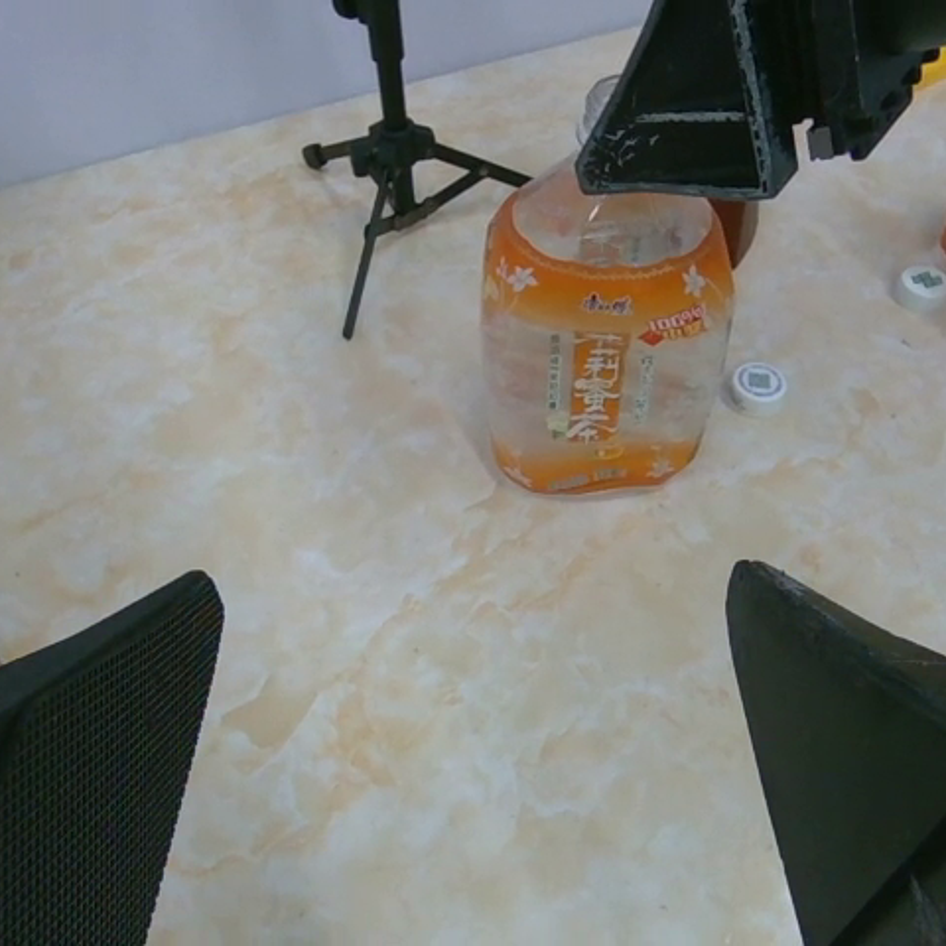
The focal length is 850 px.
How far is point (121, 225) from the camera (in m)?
0.578
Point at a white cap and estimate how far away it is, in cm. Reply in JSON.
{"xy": [753, 383], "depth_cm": 46.4}
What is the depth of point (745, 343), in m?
0.495
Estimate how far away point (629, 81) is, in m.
0.263
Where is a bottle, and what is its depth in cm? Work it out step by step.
Pixel: (609, 274)
Edge pixels: (483, 323), (730, 323)
Size in pixels = 730 − 483 = 247 px
Physical size ≈ 9.8 cm
Depth = focal length × physical size ÷ size in pixels = 850 × 9.8 ÷ 247 = 33.7 cm
